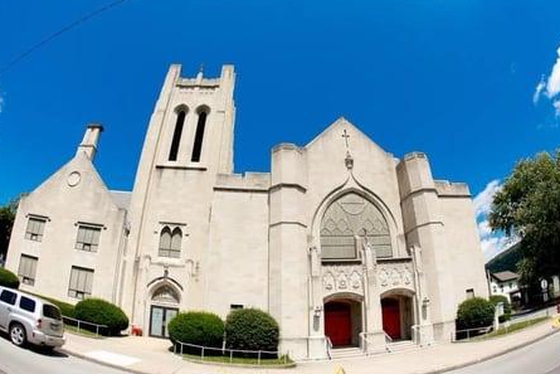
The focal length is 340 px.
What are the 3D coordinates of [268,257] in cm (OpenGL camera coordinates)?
(-80, -491, -2431)

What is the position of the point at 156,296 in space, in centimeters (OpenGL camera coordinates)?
(-890, -784, -2506)

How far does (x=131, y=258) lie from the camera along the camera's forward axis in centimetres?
2536

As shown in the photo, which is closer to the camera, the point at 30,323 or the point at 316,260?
the point at 30,323

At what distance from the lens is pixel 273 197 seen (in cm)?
2488

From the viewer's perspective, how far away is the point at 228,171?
99.5 feet

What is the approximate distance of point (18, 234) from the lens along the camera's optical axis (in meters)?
23.1

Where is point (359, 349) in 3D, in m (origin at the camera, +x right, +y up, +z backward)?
(5.05, -10.30, -22.50)

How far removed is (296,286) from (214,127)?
51.4ft

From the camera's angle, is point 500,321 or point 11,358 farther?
point 500,321

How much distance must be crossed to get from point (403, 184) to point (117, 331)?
22.6 metres

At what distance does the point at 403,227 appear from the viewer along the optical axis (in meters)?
27.2

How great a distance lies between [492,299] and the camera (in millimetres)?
24908

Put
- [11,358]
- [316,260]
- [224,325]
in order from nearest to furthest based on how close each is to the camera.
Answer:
[11,358] < [224,325] < [316,260]

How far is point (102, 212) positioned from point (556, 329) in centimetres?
2785

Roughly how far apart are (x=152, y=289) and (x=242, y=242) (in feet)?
23.5

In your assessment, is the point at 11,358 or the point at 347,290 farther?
the point at 347,290

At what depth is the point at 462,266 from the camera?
26.1m

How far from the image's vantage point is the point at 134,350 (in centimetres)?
1617

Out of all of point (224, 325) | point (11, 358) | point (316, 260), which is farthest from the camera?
point (316, 260)

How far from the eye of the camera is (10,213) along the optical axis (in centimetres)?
2420

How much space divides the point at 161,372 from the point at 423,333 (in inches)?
678

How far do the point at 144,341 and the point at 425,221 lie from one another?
20184mm
